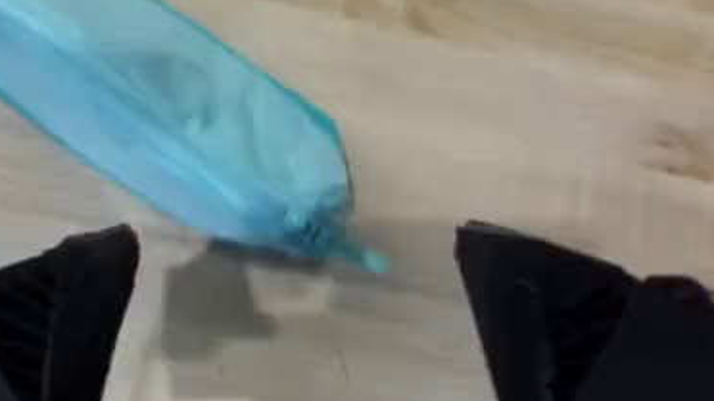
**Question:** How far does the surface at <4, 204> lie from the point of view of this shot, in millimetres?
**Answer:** Along the camera's viewing axis, the surface at <4, 204> is 338 millimetres out.

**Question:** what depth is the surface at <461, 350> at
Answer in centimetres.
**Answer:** The distance from the camera to the surface at <461, 350> is 36.2 centimetres.

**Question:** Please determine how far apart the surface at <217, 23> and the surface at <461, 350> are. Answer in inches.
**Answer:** The vector from the surface at <217, 23> to the surface at <461, 350> has a length of 8.2 inches.

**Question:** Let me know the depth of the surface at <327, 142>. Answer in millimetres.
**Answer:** From where the picture was taken, the surface at <327, 142> is about 302 millimetres away.

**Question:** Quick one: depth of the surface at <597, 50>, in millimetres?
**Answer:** Looking through the camera, the surface at <597, 50> is about 385 millimetres away.

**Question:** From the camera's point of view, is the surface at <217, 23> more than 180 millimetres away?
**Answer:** Yes.

